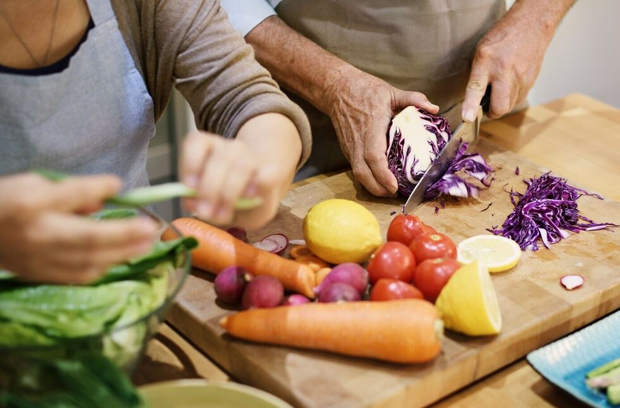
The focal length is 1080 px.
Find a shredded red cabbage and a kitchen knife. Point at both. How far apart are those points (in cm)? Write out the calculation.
Shredded red cabbage: pixel (546, 214), depth ≈ 116.6 cm
Kitchen knife: pixel (446, 155), depth ≈ 127.5 cm
Gap across the image ≈ 11.6 cm
Depth gap = 127.5 − 116.6 = 10.9 cm
Straight-line distance = √(gap across the image² + depth gap²) = √(11.6² + 10.9²) = 15.9 cm
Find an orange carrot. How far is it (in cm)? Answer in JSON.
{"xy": [347, 327], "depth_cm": 93.4}
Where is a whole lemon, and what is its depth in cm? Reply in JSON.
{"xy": [341, 231], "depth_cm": 104.3}
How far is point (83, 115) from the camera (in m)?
1.054
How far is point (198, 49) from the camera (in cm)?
107.4
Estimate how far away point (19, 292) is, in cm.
88.0
